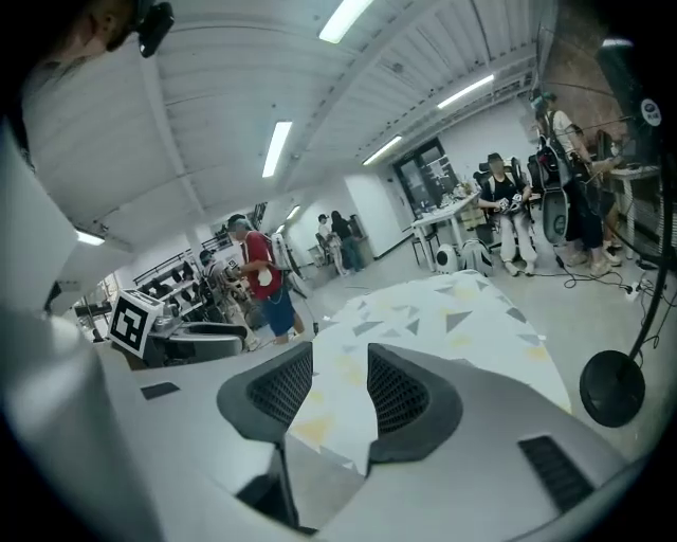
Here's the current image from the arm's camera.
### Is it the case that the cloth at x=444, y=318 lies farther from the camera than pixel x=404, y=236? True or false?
False

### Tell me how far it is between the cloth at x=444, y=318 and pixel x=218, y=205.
Around 426 cm, point to point.

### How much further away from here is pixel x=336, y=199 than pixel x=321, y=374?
Something like 374 cm.

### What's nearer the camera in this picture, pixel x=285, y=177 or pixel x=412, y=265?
Looks like pixel x=412, y=265.

